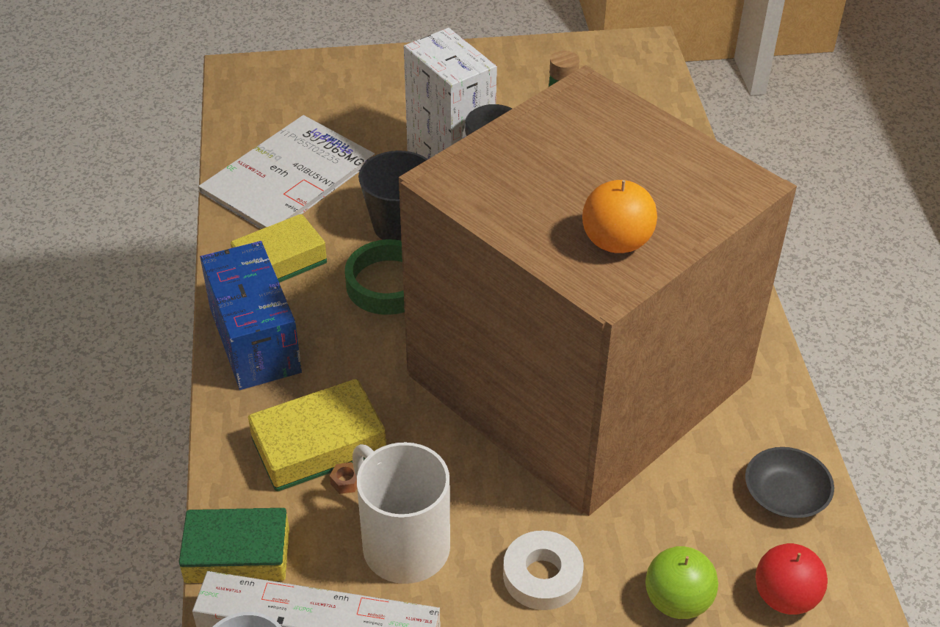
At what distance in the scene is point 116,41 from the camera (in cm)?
299.2

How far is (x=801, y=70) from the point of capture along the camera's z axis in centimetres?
292.7

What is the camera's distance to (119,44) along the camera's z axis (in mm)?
2984

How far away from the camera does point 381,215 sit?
57.43 inches

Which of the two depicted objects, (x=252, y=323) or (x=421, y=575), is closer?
(x=421, y=575)

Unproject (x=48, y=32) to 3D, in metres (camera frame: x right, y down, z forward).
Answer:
(-0.965, -0.643, 3.015)

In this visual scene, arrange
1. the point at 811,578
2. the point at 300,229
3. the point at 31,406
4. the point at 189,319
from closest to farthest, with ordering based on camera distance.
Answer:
the point at 811,578 < the point at 300,229 < the point at 31,406 < the point at 189,319

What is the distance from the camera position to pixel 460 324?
1.222 m

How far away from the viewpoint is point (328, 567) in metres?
1.194

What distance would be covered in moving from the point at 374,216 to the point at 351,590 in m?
0.461

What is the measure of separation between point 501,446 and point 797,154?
1.640 m

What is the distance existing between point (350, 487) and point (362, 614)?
0.162m

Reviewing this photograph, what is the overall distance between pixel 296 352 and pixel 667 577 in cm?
44.2

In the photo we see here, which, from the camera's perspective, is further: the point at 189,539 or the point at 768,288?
the point at 768,288

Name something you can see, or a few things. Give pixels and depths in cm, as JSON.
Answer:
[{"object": "sponge", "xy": [235, 543], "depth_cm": 117.3}]

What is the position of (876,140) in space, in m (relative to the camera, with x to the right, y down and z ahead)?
(0.850, -0.362, 2.756)

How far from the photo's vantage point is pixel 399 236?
148.3cm

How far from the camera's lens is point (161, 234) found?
8.339 feet
